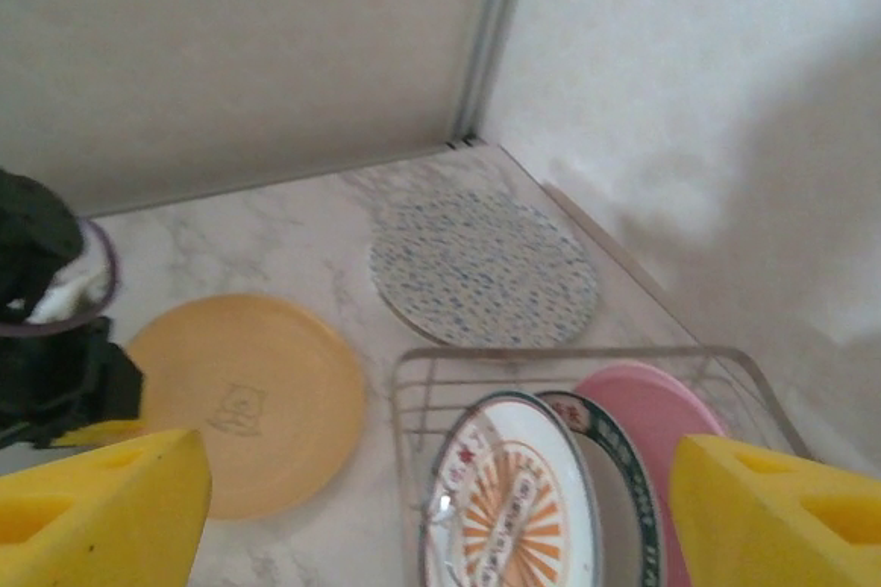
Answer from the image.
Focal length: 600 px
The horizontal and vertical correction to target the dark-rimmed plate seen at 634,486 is 0.105 m right and 0.188 m down.
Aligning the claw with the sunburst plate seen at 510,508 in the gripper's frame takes 0.043 m right and 0.239 m down.
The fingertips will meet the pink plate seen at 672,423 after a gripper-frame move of 0.135 m right, 0.174 m down and 0.201 m forward.
